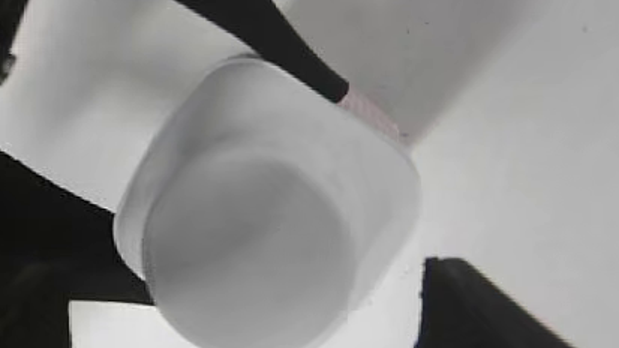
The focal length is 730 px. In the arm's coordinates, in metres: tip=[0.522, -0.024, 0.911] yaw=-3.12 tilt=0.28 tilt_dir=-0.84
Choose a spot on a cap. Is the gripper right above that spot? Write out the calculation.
Cap: at (248, 254)
Where the gripper would land: (261, 284)
Error right in the image ≈ -0.002 m
Error up in the image ≈ 0.005 m
Image right, in the arm's axes = (cos(yaw), sin(yaw)) = (cos(-3.12), sin(-3.12)) = (-1.000, -0.022)
Image up, in the arm's axes = (-sin(yaw), cos(yaw)) = (0.022, -1.000)
Move = error right · image right + error up · image up = -0.002 · (-1.000, -0.022) + 0.005 · (0.022, -1.000) = (0.002, -0.005) m
New position = tip + move = (0.522, -0.024) + (0.002, -0.005) = (0.524, -0.029) m
Length of the move = √(0.002² + (-0.005)²) = 0.005 m
Lined up (within 0.02 m)? 0.005 < 0.02, so yes
